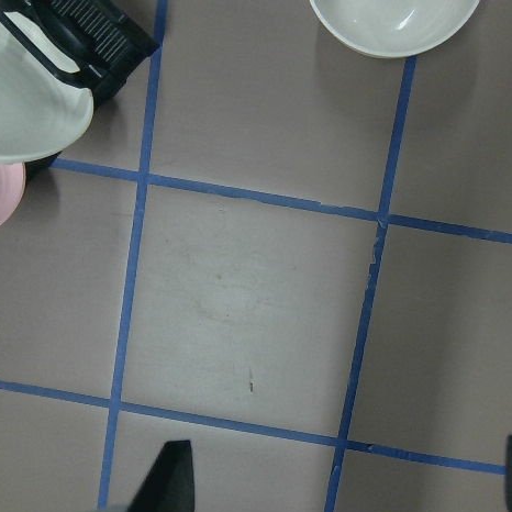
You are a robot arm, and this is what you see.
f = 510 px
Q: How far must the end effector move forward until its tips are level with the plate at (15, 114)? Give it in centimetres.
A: 28.7 centimetres
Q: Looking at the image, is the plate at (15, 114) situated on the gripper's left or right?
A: left
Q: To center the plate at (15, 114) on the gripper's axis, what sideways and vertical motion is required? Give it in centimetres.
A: 26.0 centimetres left; 15.4 centimetres up
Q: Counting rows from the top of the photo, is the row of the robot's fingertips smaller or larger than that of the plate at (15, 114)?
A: larger
